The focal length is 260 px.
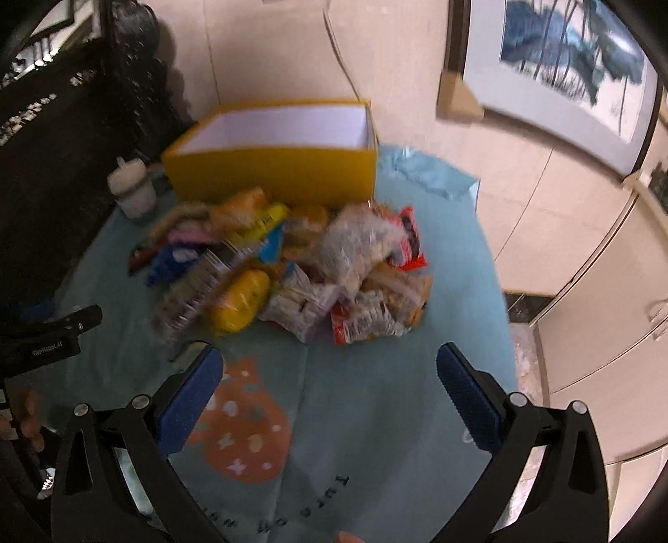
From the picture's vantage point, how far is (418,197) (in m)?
0.41

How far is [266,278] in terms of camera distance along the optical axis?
27.3cm

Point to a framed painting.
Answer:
(564, 62)

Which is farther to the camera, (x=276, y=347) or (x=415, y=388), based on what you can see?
(x=276, y=347)

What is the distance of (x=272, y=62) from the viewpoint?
0.38 m

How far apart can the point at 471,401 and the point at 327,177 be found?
0.31 metres

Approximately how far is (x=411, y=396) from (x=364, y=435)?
0.06 m

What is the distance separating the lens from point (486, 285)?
30.0 cm

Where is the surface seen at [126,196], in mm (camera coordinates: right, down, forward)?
(-361, -135, 330)

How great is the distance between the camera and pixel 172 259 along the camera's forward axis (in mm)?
274

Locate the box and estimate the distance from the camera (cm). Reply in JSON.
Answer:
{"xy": [270, 171], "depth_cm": 32.1}

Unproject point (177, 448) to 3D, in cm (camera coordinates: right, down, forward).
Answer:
(-5.1, 5.7, 5.8)

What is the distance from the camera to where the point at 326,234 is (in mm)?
278

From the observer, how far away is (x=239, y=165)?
314mm

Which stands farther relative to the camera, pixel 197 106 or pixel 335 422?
pixel 197 106

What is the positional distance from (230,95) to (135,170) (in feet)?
0.88

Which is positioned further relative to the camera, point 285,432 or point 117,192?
point 117,192

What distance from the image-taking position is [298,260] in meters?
0.29

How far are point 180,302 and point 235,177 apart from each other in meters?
0.19
